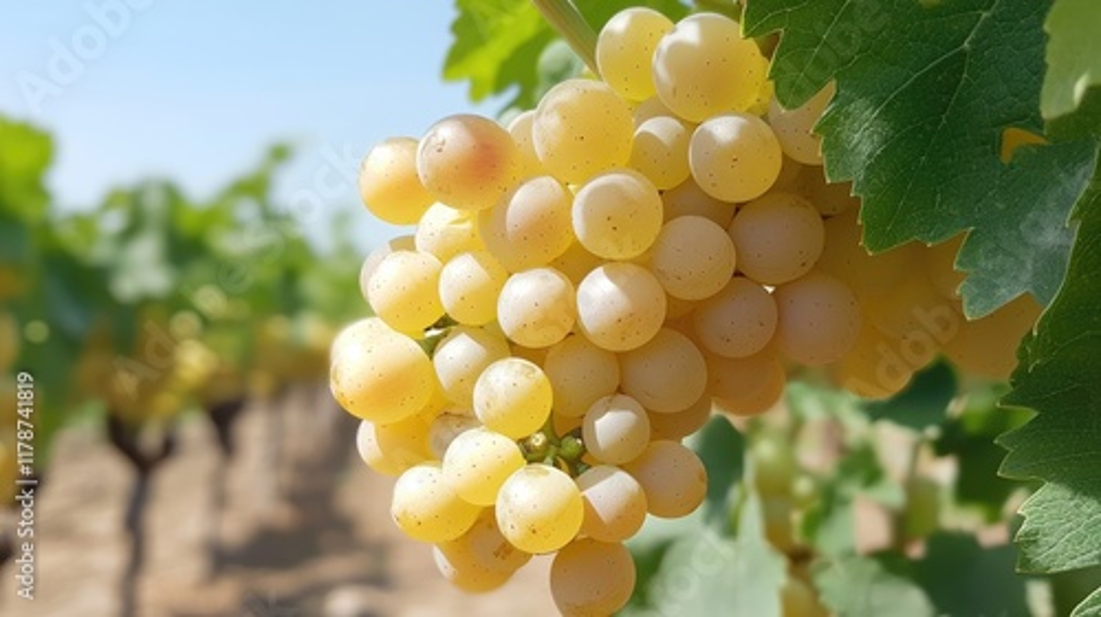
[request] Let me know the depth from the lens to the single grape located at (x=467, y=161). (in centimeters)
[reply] Close to 29.3 centimeters.
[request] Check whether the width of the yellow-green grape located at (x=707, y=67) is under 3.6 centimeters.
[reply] Yep
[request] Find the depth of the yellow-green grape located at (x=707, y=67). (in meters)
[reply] I'd say 0.292 meters.
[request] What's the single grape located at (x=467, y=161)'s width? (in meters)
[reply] 0.015 meters wide.
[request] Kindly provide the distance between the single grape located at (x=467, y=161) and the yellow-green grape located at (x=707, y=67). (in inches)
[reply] Around 1.5 inches.
